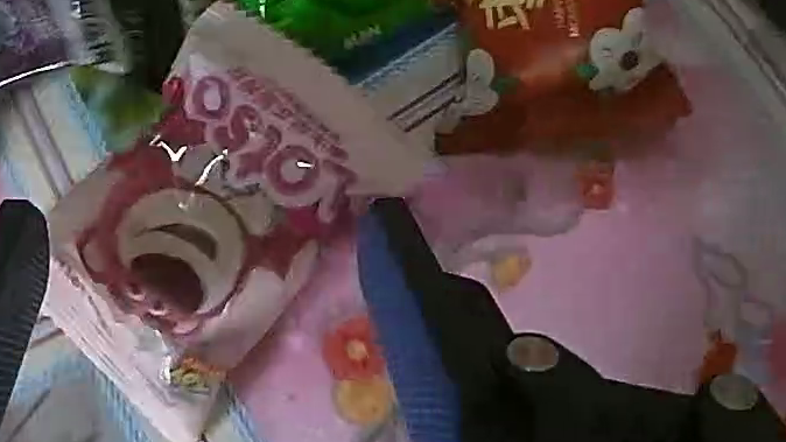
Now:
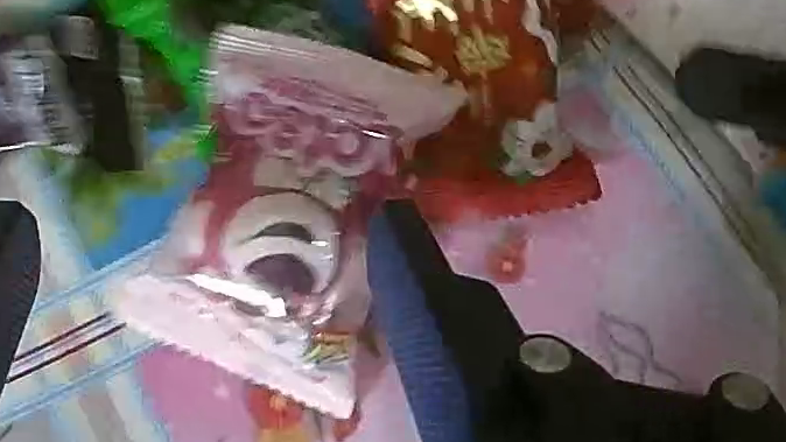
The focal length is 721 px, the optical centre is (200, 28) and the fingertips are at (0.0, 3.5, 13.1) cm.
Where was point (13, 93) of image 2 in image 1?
[46, 7]
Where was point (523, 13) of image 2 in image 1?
out of view
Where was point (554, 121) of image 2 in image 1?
[643, 29]
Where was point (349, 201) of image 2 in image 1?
[428, 122]
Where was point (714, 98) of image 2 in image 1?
out of view
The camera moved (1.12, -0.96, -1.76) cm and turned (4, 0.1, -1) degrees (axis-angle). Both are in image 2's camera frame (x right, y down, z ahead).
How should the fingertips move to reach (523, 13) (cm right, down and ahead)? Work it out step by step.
In image 1: out of view, so can't triangulate
Depth ~ 13.8 cm
Right of the camera ~ 6.6 cm
Down from the camera ~ -0.3 cm
From the fingertips = (right, down, depth) - fingertips = (6.6, -0.3, 13.8) - (0.0, 3.5, 13.1) = (6.6, -3.8, 0.7) cm
Would the fingertips close on that exact spot? no
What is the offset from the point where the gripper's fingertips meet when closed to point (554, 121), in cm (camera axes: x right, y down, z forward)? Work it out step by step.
In image 1: (643, 29)
Lens distortion: too large to triangulate
Depth ~ 13.3 cm
Right of the camera ~ 7.2 cm
Down from the camera ~ 1.9 cm
From the fingertips = (right, down, depth) - fingertips = (7.2, 1.9, 13.3) - (0.0, 3.5, 13.1) = (7.2, -1.6, 0.2) cm
Would the fingertips close on that exact spot? no
